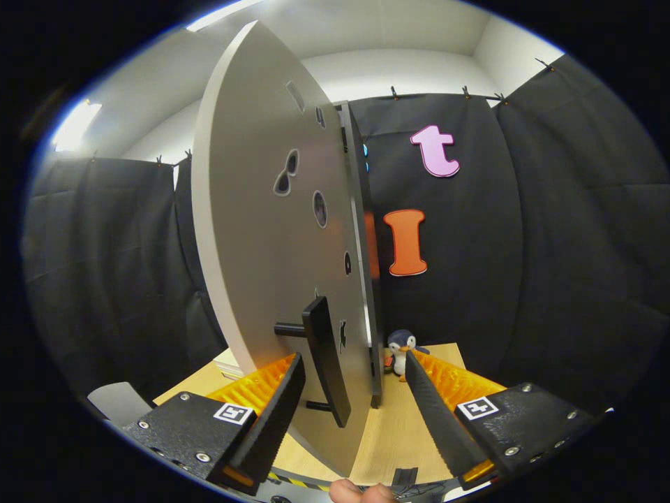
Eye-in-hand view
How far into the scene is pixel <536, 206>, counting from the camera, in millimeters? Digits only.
581
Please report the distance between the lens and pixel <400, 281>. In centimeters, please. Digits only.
84
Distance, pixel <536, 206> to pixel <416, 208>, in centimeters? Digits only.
48
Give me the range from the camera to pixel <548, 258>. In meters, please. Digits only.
0.57
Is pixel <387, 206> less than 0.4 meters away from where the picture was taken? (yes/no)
No.
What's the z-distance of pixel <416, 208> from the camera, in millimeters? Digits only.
785
